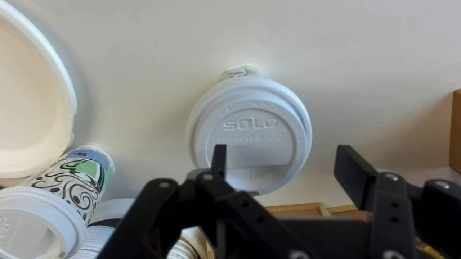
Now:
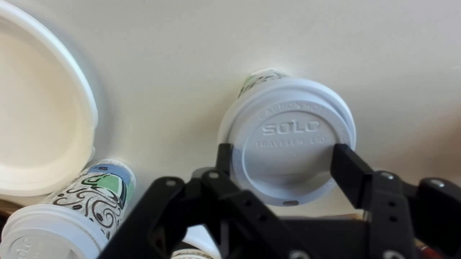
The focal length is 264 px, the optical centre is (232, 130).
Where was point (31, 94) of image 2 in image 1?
[10, 79]
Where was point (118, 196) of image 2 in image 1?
[95, 181]
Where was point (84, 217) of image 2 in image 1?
[62, 200]
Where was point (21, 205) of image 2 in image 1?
[2, 187]
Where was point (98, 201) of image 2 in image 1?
[76, 185]
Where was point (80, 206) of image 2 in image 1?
[58, 189]
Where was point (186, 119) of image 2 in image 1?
[163, 109]
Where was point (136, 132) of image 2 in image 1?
[115, 120]
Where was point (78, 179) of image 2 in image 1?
[57, 163]
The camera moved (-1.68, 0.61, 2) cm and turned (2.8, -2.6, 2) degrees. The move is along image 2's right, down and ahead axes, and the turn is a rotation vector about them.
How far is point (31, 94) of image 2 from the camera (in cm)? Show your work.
Same point in image 1: (10, 79)
Lens distortion: small
Corrected for the turn = (10, 79) rotated by (-2.8, 2.6, -2) degrees = (30, 101)
Parallax in y = 101 - 94 = 7 px, too small to triangulate
Depth ~ 29.4 cm
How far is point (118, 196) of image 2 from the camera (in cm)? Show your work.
Same point in image 1: (95, 181)
Lens distortion: small
Corrected for the turn = (95, 181) rotated by (-2.8, 2.6, -2) degrees = (111, 198)
Parallax in x = 111 - 118 = -7 px, too small to triangulate
Depth ~ 27.5 cm
